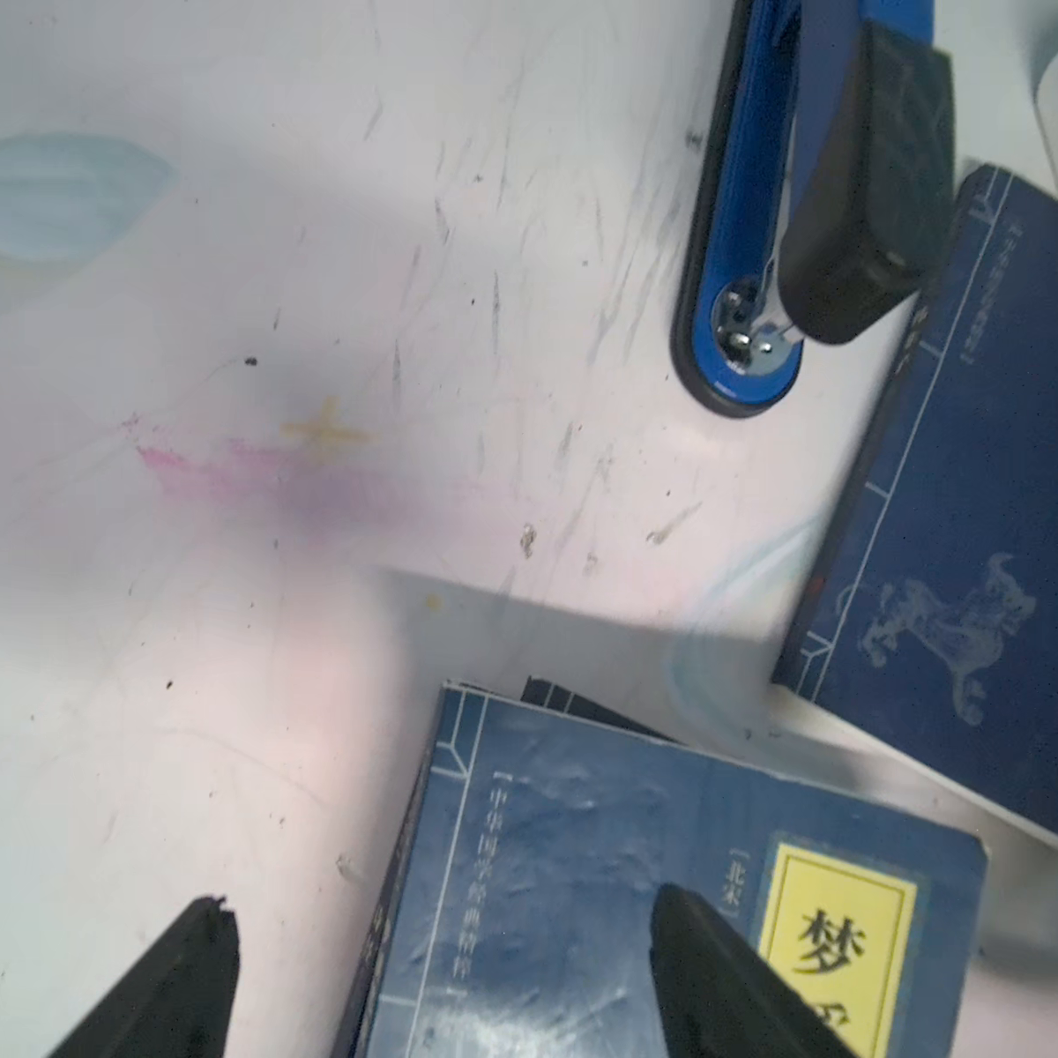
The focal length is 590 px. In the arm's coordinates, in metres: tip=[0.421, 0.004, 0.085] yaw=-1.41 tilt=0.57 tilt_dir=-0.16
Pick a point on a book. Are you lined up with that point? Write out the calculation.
Book: at (1054, 592)
Where the gripper would land: (392, 775)
Offset right in the picture ≈ 0.211 m
Offset up in the picture ≈ 0.049 m
Picture right, in the arm's axes = (cos(yaw), sin(yaw)) = (cos(-1.41), sin(-1.41)) = (0.160, -0.987)
Picture up, in the arm's axes = (-sin(yaw), cos(yaw)) = (0.987, 0.160)
Move = offset right × picture right + offset up × picture up = 0.211 × (0.160, -0.987) + 0.049 × (0.987, 0.160) = (0.082, -0.200) m
Target = tip + move = (0.421, 0.004) + (0.082, -0.200) = (0.503, -0.196) m
Length of the move = √(0.082² + (-0.200)²) = 0.216 m
Lined up (within 0.02 m)? 0.216 ≥ 0.02, so no
